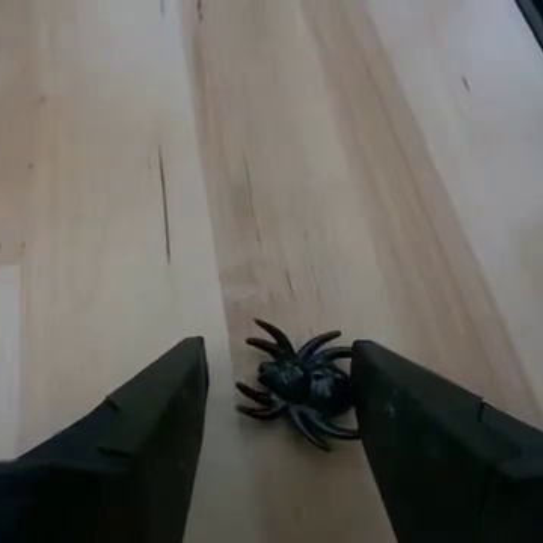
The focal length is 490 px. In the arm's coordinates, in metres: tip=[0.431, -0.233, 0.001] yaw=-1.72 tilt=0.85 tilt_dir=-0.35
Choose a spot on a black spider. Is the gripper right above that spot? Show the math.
Black spider: pixel (299, 388)
Spot straight below the gripper: (277, 364)
Offset right in the picture ≈ 0.005 m
Offset up in the picture ≈ -0.005 m
Picture right, in the arm's axes = (cos(yaw), sin(yaw)) = (cos(-1.72), sin(-1.72)) = (-0.149, -0.989)
Picture up, in the arm's axes = (-sin(yaw), cos(yaw)) = (0.989, -0.149)
Move = offset right × picture right + offset up × picture up = 0.005 × (-0.149, -0.989) + (-0.005) × (0.989, -0.149) = (-0.006, -0.004) m
Target = tip + move = (0.431, -0.233) + (-0.006, -0.004) = (0.425, -0.237) m
Length of the move = √((-0.006)² + (-0.004)²) = 0.007 m
Lined up (within 0.02 m)? 0.007 < 0.02, so yes
